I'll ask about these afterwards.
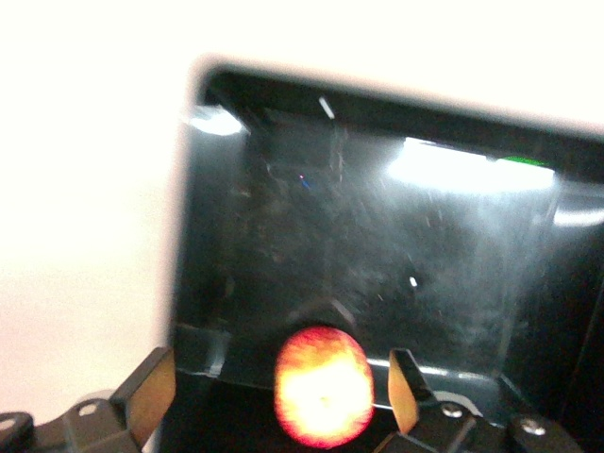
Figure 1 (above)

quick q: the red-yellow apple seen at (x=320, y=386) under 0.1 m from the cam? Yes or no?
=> No
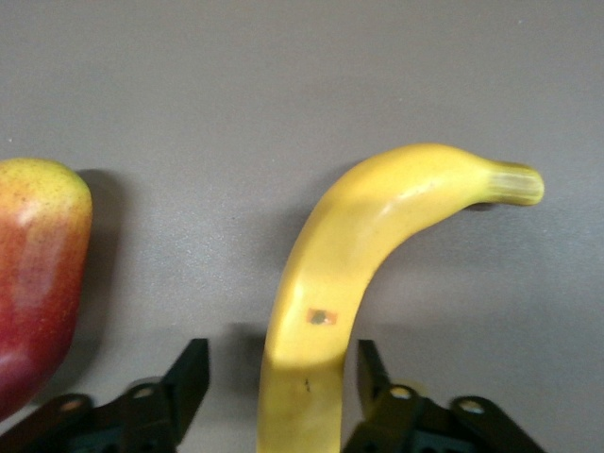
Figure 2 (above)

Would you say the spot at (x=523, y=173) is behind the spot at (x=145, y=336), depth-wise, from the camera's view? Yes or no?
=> No
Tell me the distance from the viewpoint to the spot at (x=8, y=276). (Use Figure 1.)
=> Estimated at 0.285 m.
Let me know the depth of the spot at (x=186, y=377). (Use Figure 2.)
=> Its depth is about 0.130 m.
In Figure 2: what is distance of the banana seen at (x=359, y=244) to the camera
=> About 0.142 m.
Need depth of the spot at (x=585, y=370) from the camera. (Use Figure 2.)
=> Roughly 0.173 m.
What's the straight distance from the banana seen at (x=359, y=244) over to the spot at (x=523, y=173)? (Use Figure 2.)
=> approx 0.079 m
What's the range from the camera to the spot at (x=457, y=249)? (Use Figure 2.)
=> I'd estimate 0.179 m.
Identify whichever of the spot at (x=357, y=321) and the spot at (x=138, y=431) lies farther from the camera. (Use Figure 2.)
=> My answer is the spot at (x=357, y=321).
